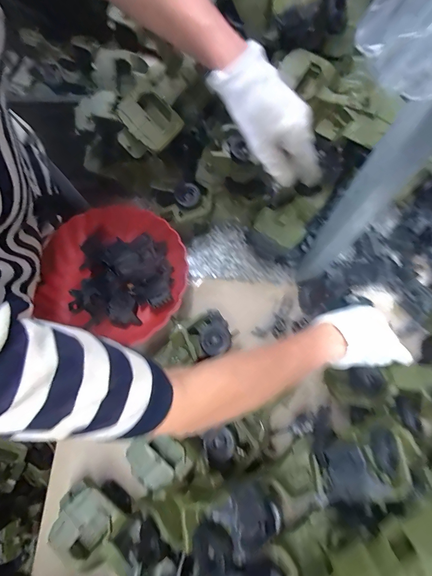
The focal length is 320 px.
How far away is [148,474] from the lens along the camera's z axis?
41.2 centimetres

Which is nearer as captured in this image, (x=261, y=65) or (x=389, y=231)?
(x=261, y=65)

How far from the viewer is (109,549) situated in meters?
0.392

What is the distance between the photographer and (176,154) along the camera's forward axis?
54.4 centimetres

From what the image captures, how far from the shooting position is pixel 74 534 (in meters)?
0.394

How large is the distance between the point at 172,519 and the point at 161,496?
0.030 m

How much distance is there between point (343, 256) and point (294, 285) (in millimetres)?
111

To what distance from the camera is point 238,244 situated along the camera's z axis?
23.27 inches

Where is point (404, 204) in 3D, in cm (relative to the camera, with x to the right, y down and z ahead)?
(34.4, -15.1, 59.0)

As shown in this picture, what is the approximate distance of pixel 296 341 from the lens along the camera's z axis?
38.7 cm

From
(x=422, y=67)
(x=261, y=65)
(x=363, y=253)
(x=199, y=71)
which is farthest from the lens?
(x=363, y=253)

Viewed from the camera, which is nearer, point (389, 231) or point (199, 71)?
point (199, 71)

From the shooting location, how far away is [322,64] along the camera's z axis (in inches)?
17.14

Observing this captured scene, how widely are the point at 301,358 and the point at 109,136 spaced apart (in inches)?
16.95

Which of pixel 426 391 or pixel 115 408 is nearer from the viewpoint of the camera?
pixel 115 408

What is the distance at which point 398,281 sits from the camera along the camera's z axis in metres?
0.559

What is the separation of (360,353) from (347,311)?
0.199 feet

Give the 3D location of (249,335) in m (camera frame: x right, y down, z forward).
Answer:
(0.055, 0.078, 0.535)

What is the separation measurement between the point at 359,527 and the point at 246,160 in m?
0.490

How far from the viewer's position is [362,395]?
44.4cm

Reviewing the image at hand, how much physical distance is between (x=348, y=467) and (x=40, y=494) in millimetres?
865

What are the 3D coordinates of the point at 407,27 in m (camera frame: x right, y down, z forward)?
(0.077, -0.105, 0.130)

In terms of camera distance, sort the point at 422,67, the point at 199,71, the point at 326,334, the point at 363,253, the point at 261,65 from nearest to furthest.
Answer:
1. the point at 422,67
2. the point at 261,65
3. the point at 326,334
4. the point at 199,71
5. the point at 363,253
